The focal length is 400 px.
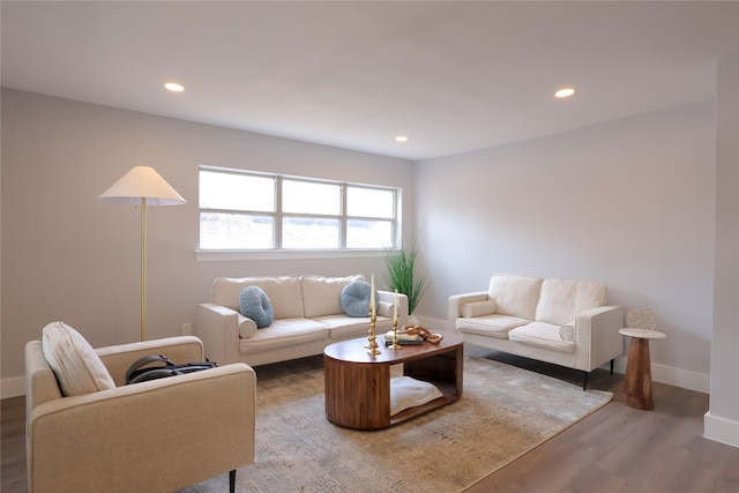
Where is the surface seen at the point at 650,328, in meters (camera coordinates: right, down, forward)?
(2.46, 0.72, 3.49)

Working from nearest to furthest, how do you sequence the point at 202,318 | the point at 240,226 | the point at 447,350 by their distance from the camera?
the point at 447,350 < the point at 202,318 < the point at 240,226

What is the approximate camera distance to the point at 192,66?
2689 millimetres

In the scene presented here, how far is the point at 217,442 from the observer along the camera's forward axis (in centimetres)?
181

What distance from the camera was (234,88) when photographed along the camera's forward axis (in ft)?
10.1

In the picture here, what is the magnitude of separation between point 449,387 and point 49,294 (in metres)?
3.41

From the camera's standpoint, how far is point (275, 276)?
4535mm

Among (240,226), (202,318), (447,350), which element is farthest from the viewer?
(240,226)

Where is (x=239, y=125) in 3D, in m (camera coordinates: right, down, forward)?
(-1.34, -1.25, 4.12)

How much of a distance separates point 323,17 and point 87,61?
1.72 m

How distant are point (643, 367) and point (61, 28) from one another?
447cm

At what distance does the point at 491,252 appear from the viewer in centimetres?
501

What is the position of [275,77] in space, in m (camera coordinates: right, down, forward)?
(-0.68, -1.22, 2.89)

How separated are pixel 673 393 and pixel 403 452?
2.57 m

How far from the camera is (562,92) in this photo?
312 centimetres

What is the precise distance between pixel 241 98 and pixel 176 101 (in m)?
0.60

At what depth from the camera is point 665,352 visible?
3.59 meters

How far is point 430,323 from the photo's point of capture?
18.7ft

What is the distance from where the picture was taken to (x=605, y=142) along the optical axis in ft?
13.0

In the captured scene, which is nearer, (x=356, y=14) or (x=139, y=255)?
(x=356, y=14)

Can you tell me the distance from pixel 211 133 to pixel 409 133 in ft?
6.83

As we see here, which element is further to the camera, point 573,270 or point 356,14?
point 573,270
